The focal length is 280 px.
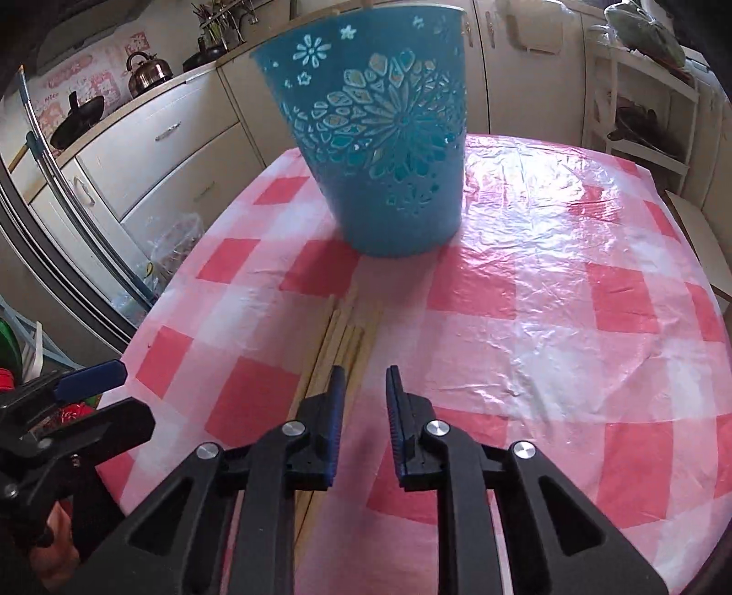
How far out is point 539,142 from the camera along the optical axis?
0.26 metres

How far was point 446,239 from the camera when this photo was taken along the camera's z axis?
0.19 metres

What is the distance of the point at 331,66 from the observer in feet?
0.29

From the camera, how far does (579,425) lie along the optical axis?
0.10 meters

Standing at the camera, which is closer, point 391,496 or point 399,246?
point 391,496

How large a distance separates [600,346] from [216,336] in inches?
10.17

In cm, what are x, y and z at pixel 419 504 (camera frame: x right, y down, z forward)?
(2.4, 8.8, 10.1)

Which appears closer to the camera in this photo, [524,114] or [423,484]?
[423,484]

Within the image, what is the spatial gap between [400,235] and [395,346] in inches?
2.89

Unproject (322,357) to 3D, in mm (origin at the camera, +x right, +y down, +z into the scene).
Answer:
(-25, 30, 162)

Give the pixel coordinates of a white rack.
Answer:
(641,115)

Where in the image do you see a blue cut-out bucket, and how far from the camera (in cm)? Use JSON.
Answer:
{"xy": [389, 160], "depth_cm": 13.2}

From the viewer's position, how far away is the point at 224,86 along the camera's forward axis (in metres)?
0.90

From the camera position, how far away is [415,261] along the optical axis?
0.19 metres

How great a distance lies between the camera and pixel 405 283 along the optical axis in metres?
0.18

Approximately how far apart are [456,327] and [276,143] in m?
1.40

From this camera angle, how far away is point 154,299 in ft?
1.93

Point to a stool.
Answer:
(705,238)

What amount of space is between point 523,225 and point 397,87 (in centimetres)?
14.5
